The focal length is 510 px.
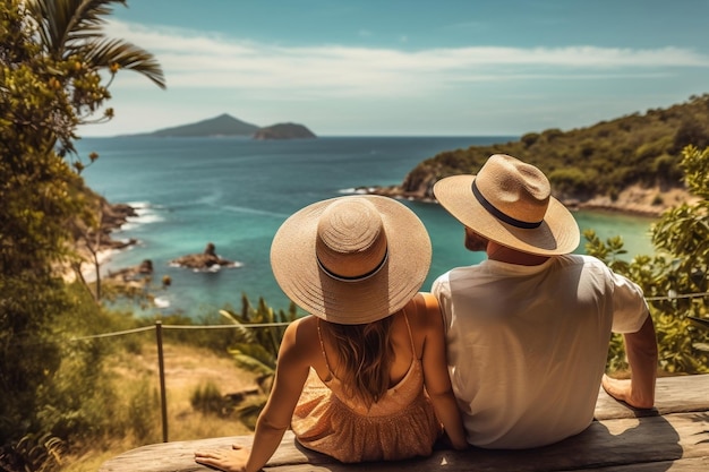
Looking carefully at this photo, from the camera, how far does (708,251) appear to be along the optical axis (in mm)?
3113

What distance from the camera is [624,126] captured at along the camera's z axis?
44625 millimetres

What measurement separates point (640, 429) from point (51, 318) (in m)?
4.56

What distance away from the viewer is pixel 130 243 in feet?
127

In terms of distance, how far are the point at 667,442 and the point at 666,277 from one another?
2534 mm

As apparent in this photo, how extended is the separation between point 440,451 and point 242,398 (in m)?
6.70

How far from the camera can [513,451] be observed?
1.71 meters

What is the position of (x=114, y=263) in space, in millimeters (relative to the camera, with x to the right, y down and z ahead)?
(-15299, 1736, 32531)

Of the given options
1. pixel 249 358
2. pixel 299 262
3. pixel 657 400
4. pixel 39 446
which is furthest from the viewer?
pixel 249 358

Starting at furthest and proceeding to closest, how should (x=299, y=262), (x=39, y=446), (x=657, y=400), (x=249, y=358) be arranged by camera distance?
1. (x=249, y=358)
2. (x=39, y=446)
3. (x=657, y=400)
4. (x=299, y=262)

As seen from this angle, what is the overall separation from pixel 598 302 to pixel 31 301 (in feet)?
13.9

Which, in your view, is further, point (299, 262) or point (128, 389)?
point (128, 389)

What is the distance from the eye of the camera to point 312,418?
1796 mm

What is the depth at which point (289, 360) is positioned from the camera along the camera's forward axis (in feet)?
4.90

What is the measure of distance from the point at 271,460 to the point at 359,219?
3.07 feet

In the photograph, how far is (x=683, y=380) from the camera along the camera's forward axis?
2.17 metres

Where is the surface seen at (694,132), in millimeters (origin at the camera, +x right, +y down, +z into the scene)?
(21549, -6526, 32250)

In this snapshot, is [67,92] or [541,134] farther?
[541,134]

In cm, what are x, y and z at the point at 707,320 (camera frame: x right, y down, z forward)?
(153, 37, 221)

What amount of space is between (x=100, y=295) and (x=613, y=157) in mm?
33343

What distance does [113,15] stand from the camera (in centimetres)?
536

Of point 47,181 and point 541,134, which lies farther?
point 541,134

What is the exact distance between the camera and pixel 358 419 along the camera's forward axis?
1.70 metres
